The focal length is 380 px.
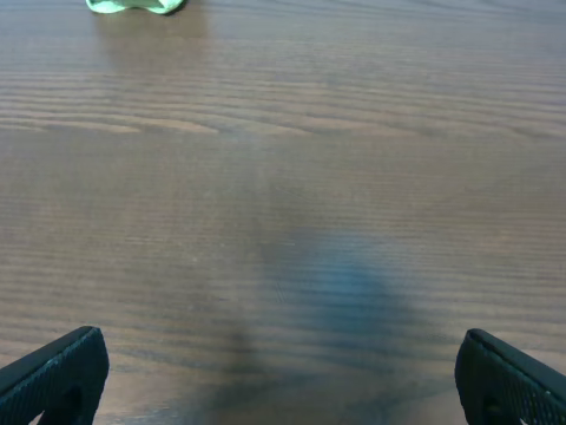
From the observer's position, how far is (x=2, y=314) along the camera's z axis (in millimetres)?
210

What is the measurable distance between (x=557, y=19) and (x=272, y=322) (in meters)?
0.474

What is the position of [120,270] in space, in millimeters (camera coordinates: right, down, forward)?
(-98, 35, 229)

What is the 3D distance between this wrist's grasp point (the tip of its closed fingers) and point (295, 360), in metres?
0.114

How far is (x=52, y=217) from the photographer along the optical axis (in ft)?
0.822

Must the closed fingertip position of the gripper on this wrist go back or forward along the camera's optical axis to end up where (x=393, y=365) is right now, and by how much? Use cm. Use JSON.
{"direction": "forward", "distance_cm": 10.5}

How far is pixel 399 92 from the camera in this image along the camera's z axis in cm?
34.1

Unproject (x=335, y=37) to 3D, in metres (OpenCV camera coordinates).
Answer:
(0.054, -0.181, 0.396)

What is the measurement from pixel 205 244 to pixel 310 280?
6.9 centimetres

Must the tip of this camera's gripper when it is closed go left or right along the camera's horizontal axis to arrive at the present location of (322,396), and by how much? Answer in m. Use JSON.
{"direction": "right", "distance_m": 0.022}

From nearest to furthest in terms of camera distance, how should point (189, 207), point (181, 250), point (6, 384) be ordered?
1. point (6, 384)
2. point (181, 250)
3. point (189, 207)

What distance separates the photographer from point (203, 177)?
0.275 m

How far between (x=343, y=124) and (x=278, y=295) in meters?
0.159

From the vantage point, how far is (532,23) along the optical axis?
0.424 metres

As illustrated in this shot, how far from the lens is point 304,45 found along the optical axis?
1.263ft

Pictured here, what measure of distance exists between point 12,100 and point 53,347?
33.1 centimetres

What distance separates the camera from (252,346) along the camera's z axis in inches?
8.03

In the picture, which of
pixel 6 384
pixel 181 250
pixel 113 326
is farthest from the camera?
pixel 181 250

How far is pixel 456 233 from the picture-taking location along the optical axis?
0.252 m

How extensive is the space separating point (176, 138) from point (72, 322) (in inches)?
6.00

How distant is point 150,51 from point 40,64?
10.2 cm

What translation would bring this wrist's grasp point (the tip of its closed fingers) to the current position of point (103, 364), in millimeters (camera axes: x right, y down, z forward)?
(-44, 4, 1)

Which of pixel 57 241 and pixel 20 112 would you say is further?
pixel 20 112

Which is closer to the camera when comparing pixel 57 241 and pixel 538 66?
pixel 57 241

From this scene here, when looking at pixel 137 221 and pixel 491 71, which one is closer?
pixel 137 221

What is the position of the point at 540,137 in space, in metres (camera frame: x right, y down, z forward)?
(0.209, -0.061, 0.311)

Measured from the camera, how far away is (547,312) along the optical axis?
0.723 ft
